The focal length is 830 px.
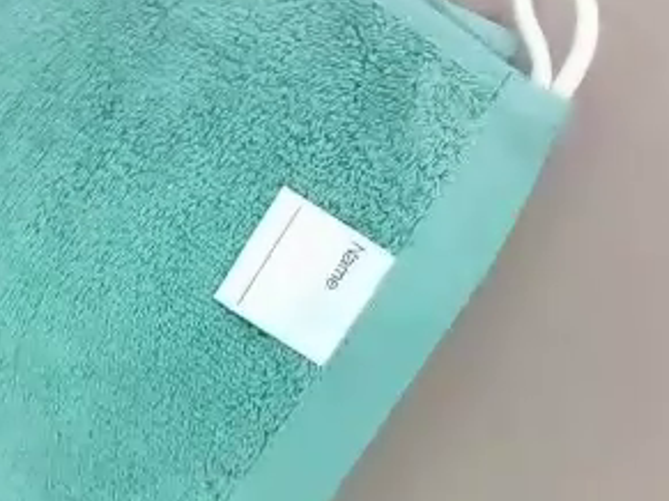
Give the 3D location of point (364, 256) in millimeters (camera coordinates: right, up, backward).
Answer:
(7, -1, -204)

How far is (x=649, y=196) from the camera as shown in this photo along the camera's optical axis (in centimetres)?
21.2

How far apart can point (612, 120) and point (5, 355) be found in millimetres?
167

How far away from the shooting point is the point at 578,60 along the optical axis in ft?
0.67

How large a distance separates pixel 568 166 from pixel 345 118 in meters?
0.06

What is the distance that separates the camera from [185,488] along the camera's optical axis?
20.6 centimetres

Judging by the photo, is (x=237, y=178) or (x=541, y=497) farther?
(x=541, y=497)

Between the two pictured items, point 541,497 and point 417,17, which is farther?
point 541,497

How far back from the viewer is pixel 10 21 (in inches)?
7.37

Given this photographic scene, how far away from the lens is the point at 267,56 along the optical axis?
0.642 ft

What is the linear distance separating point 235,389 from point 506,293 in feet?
0.24

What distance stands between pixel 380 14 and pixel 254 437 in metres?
0.11

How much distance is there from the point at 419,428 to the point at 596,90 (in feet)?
0.32

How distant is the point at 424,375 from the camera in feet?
0.69

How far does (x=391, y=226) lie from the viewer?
20.4 centimetres

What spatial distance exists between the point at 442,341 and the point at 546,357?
1.14 inches

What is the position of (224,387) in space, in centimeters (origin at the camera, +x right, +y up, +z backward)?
(-2.7, -3.4, -20.3)

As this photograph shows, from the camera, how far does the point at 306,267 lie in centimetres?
20.3

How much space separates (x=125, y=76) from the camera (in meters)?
0.19

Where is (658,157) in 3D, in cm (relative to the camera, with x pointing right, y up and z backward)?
(8.7, 2.6, -21.1)
